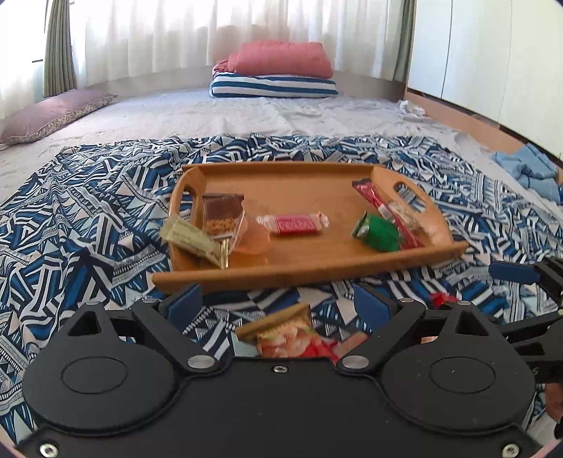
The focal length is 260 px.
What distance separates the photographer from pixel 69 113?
0.88 m

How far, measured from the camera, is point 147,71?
1.26m

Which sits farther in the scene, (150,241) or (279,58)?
(279,58)

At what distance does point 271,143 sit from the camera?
593 mm

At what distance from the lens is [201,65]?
1.33 metres

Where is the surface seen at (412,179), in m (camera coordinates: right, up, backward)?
(0.276, 0.088, -0.493)

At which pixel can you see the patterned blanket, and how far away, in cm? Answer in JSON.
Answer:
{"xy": [70, 218], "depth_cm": 30.7}

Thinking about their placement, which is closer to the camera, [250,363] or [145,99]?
[250,363]

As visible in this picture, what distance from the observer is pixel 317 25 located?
1.31 m

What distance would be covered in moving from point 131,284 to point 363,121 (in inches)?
36.08

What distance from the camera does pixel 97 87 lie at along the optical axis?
120.7cm

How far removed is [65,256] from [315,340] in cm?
28.1

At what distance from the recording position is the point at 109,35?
1.03 m

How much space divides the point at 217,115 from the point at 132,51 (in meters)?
1.01

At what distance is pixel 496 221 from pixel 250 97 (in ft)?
3.70

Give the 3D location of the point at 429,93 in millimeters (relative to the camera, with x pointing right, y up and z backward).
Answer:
(884, 761, -1238)

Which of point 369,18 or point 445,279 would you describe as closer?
point 445,279

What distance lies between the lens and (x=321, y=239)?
312 millimetres
